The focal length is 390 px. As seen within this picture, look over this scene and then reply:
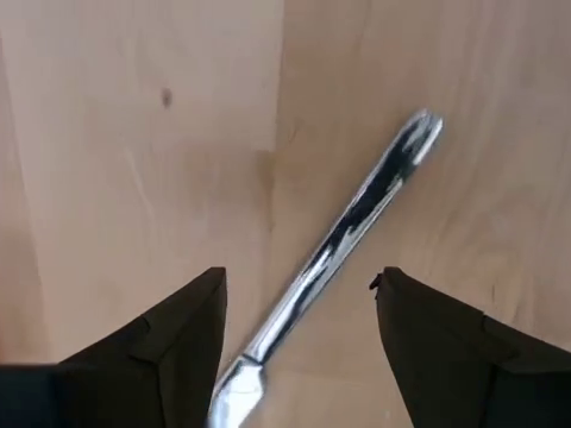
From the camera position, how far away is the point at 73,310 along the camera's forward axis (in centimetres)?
15.7

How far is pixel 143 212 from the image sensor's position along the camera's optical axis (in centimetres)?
14.1

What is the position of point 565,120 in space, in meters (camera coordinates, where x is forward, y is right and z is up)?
(0.124, 0.088, 0.029)

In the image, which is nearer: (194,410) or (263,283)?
(194,410)

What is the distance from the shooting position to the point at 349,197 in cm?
13.6

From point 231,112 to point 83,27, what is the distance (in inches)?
2.12

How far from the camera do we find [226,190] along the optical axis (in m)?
0.137

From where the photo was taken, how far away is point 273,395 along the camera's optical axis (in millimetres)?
167

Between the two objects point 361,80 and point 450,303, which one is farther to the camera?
point 361,80

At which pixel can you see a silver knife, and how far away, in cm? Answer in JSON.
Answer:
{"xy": [351, 226], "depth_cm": 13.8}

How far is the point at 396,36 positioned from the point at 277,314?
0.106 m

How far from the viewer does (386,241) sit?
5.53 inches

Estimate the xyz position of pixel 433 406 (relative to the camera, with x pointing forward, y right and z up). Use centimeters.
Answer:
(8.0, 3.1, -4.0)

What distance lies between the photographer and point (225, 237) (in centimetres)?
14.3

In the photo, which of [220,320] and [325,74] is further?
[325,74]

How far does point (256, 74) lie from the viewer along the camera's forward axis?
0.123m

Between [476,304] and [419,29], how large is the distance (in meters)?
0.100

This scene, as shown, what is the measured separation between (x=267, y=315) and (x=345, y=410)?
5.8 cm
